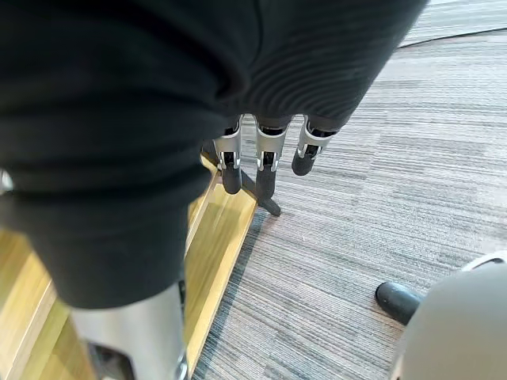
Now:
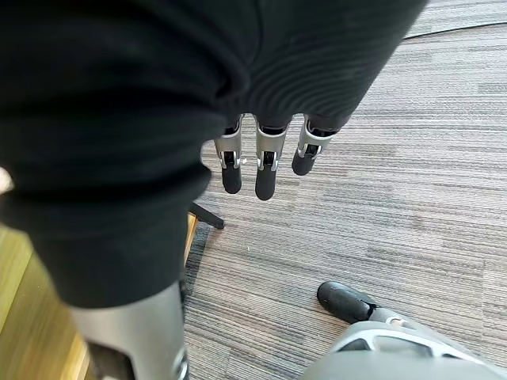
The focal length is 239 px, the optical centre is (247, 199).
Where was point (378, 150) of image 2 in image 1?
[463, 148]
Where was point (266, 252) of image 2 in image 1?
[322, 244]
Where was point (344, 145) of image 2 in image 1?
[424, 140]
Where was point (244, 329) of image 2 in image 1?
[292, 316]
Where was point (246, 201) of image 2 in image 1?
[305, 191]
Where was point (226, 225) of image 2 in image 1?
[282, 213]
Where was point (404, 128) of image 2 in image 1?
[497, 126]
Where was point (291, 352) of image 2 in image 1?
[340, 347]
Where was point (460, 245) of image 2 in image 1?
out of view
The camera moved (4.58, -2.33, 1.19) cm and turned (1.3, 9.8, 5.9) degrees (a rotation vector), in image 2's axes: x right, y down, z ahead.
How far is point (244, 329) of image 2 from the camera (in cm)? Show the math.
In image 1: (292, 316)
Lens distortion: small
With the camera's turn undone = (292, 316) rotated by (-1.3, -9.8, -5.9) degrees = (263, 317)
Parallax in x = 263 - 244 = 19 px
Pixels from centre = 263 - 247 = 16 px
Depth = (focal length * move right - pixels from centre * move ahead) / parallax = (239 * 4.58 - 16 * 1.19) / 19 = (1094.62 - 19.04) / 19 = 1075.58 / 19 = 56.6 cm
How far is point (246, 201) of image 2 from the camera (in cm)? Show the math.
In image 1: (305, 191)
Lens distortion: small
With the camera's turn undone = (305, 191) rotated by (-1.3, -9.8, -5.9) degrees = (262, 193)
Parallax in x = 262 - 246 = 16 px
Pixels from centre = 262 - 247 = 15 px
Depth = (focal length * move right - pixels from centre * move ahead) / parallax = (239 * 4.58 - 15 * 1.19) / 16 = (1094.62 - 17.85) / 16 = 1076.77 / 16 = 67.3 cm
